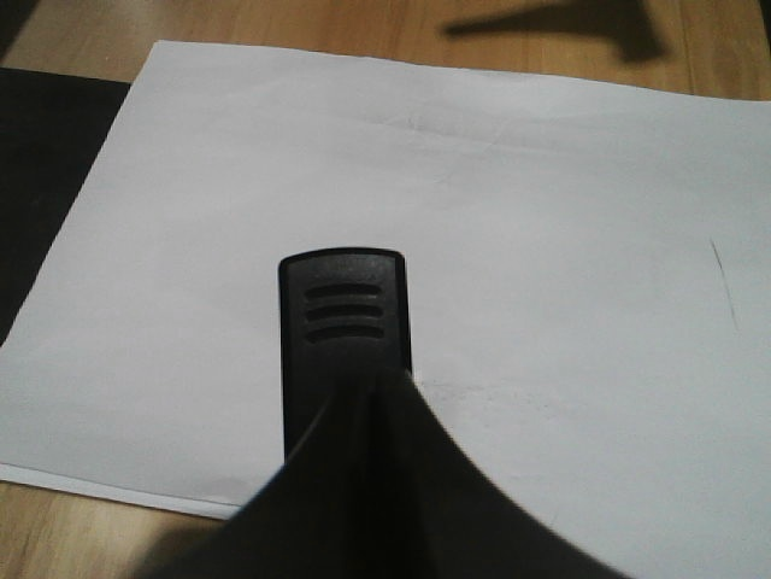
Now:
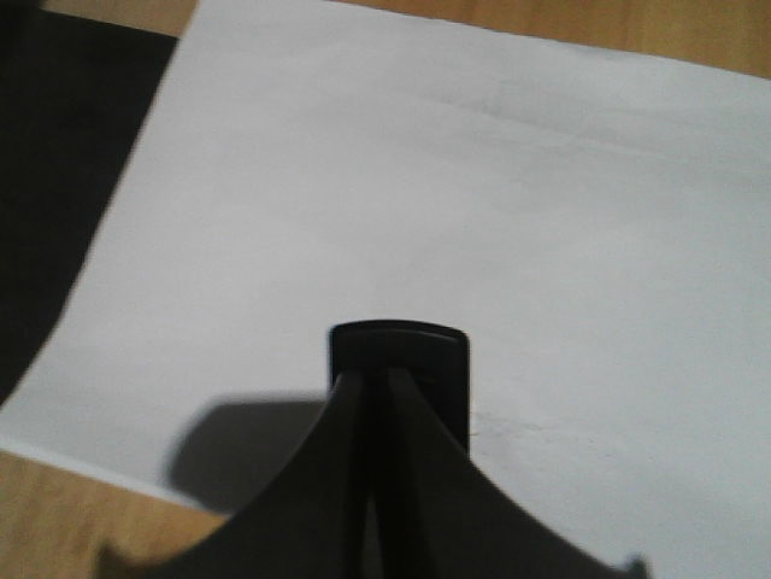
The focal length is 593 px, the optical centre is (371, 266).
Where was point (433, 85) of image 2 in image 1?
[363, 110]
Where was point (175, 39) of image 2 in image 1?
[127, 84]
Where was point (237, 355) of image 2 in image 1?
[189, 352]
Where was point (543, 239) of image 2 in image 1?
[471, 227]
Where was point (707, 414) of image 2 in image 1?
[632, 362]
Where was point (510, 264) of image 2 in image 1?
[443, 250]
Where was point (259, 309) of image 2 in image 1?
[210, 309]
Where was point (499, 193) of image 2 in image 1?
[428, 192]
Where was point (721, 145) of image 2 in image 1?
[616, 141]
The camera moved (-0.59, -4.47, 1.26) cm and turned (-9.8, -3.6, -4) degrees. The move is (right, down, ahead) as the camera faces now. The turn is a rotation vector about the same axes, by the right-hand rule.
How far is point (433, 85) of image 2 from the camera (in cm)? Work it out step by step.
Same point in image 1: (363, 110)
Lens distortion: small
Without the rotation = (363, 110) rotated by (9.8, 3.6, 4) degrees = (416, -4)
Shift in y = -4 - 85 = -89 px
Pixels from centre = -4 - 266 = -270 px
Depth = (focal length × move down - pixels from centre × move ahead) / shift = (593 × (-4.47) - (-270) × 1.26) / (-89) = (-2650.71 - (-340.2)) / (-89) = -2310.51 / (-89) = 26.0 cm
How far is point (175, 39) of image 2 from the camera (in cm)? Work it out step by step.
Same point in image 1: (127, 84)
Lens distortion: small
Without the rotation = (127, 84) rotated by (9.8, 3.6, 4) degrees = (171, -45)
Shift in y = -45 - 39 = -84 px
Pixels from centre = -45 - 266 = -311 px
Depth = (focal length × move down - pixels from centre × move ahead) / shift = (593 × (-4.47) - (-311) × 1.26) / (-84) = (-2650.71 - (-391.86)) / (-84) = -2258.85 / (-84) = 26.9 cm
